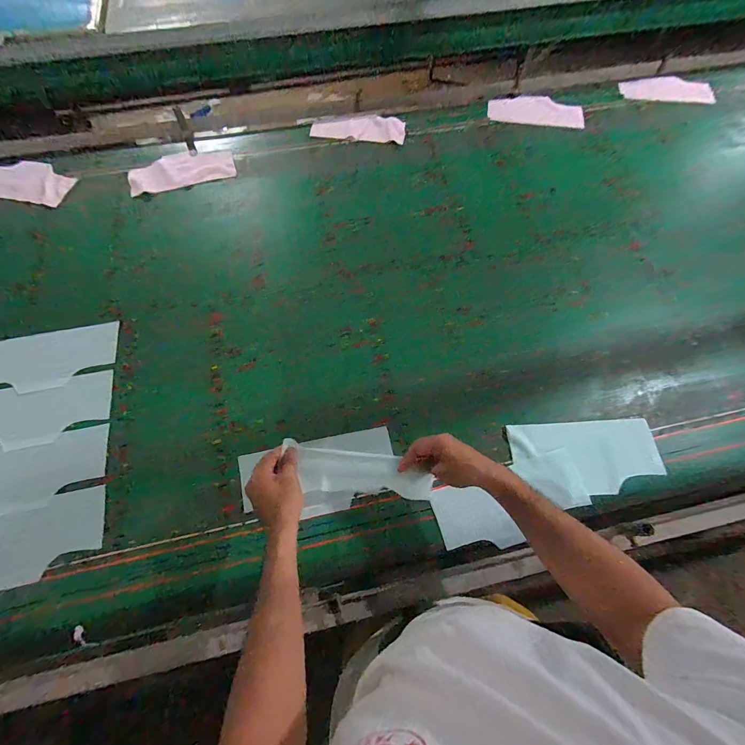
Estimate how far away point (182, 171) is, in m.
0.959
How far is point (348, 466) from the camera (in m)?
0.584
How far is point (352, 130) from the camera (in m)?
1.026
